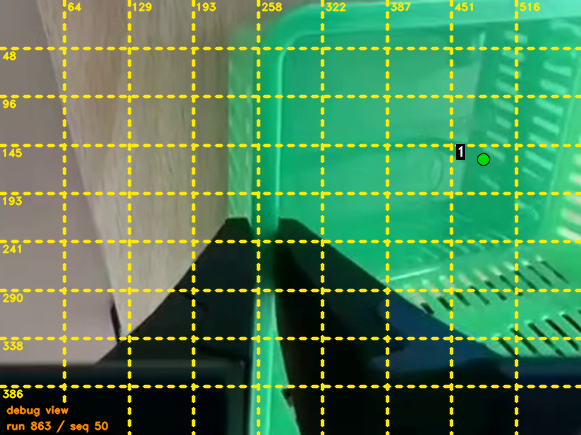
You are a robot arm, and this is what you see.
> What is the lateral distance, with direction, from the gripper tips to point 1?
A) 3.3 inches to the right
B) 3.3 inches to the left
A
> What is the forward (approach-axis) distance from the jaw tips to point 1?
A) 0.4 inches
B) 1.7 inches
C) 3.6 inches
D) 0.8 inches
C
